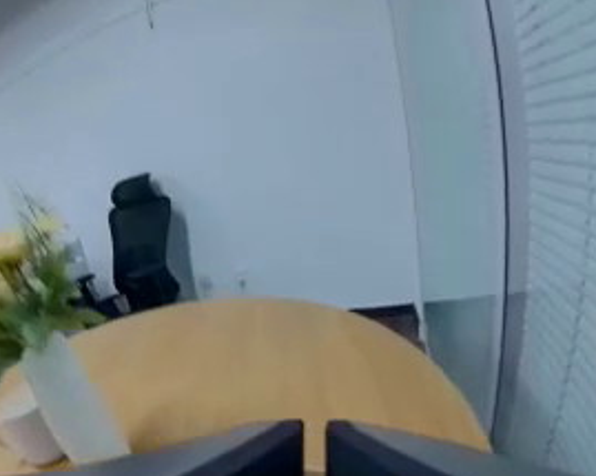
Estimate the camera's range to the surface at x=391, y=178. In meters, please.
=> 1.678 meters
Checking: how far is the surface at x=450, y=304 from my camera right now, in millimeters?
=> 949 millimeters
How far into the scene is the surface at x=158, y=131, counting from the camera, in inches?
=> 77.7 inches
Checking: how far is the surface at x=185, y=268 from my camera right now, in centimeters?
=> 220.9 centimeters
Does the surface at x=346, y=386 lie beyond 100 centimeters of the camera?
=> No
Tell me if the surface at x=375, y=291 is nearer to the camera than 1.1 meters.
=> No
